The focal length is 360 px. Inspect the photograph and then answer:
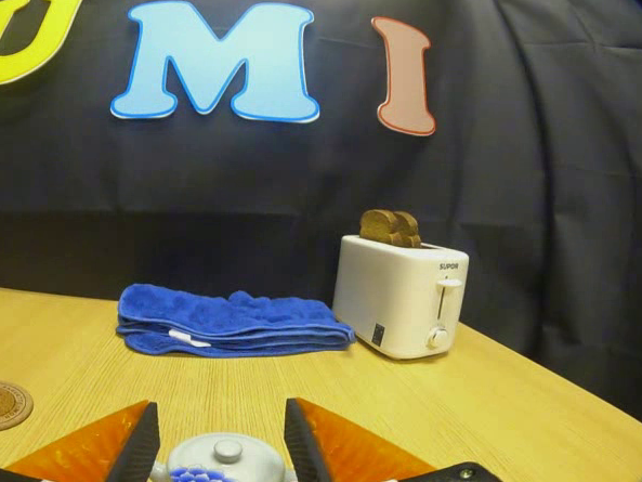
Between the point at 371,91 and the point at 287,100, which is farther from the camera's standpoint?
the point at 371,91

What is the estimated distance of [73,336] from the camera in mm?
356

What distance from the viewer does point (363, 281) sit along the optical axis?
0.530 metres

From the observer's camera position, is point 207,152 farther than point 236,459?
Yes

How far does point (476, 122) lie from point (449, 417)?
2.415ft

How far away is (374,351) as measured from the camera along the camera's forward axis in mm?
480

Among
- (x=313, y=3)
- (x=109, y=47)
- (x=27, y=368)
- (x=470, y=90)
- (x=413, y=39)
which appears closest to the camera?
(x=27, y=368)

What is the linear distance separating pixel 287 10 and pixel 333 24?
0.345 feet

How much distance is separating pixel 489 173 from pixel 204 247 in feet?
2.146

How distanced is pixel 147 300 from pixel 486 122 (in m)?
0.846

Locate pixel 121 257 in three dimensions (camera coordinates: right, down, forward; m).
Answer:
(-0.348, 0.031, 0.534)

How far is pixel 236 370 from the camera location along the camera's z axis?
14.21 inches

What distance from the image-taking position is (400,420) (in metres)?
0.291

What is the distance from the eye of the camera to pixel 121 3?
18.91 inches

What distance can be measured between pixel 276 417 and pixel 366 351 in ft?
0.737

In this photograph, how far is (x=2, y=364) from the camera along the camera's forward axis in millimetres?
231

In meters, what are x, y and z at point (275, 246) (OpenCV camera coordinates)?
(-0.081, 0.011, 0.618)

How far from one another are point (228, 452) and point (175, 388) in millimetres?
217

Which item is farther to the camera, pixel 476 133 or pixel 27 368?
pixel 476 133

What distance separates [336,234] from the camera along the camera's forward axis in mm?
655

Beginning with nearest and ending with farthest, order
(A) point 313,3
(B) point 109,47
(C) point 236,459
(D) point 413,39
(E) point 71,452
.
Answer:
(E) point 71,452
(C) point 236,459
(B) point 109,47
(A) point 313,3
(D) point 413,39

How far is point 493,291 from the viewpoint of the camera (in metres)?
0.716

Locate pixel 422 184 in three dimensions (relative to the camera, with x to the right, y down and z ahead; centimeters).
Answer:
(22.4, -13.5, 71.7)
